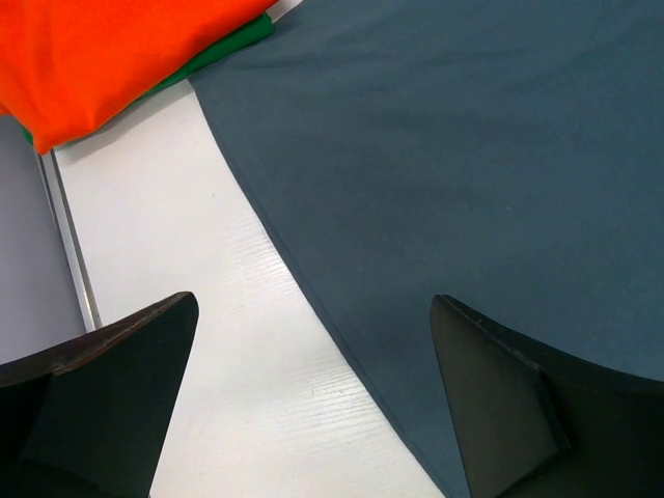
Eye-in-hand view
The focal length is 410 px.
Question: Checking: how far is the surface at <394, 402> from my camera right now, in mm?
Answer: 337 millimeters

Question: Checking: how far is the surface at <613, 335> from my camera right now, in mm?
Answer: 311 millimeters

Question: Checking: how far is the surface at <282, 316> from my camera right now, in mm?
Answer: 353 millimeters

Question: Checking: how far is the surface at <228, 132> from my camera right now, in mm?
Answer: 363 millimeters

